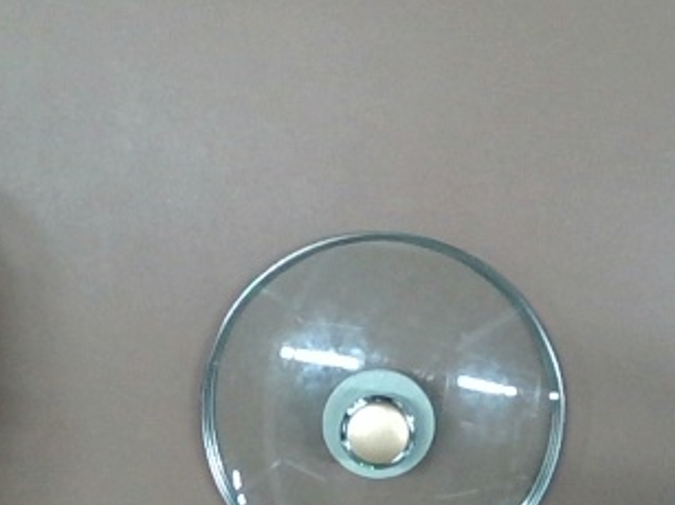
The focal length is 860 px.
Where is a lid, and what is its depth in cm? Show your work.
Position in the image: (388, 394)
Opposite edges: (205, 411), (563, 411)
Size in pixels = 563 - 205 = 358 px
True size ~ 24.0 cm
Distance = focal length * true size / size in pixels = 860 * 24.0 / 358 = 57.7 cm
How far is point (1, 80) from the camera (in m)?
0.57
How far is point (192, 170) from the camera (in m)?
0.57
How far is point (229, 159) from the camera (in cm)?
56.8
